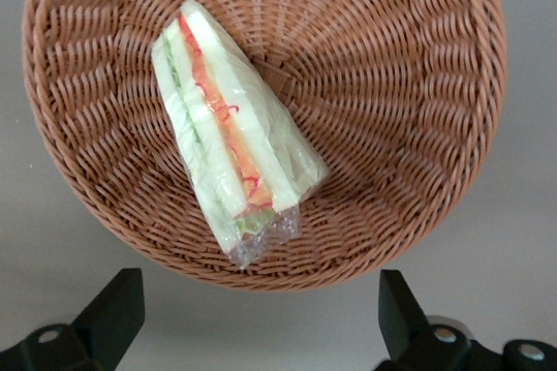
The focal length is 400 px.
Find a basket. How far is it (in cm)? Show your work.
Pixel: (405, 27)
Endpoints: (28, 91), (503, 91)
Size in the image = 503 - 28 = 475 px
Real size ≈ 29.3 cm
Depth = focal length * real size / size in the image = 400 * 29.3 / 475 = 24.7 cm
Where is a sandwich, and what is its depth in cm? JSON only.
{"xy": [231, 138], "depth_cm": 20.8}
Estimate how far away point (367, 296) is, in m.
0.36
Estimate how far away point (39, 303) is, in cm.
38.1
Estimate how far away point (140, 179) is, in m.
0.30
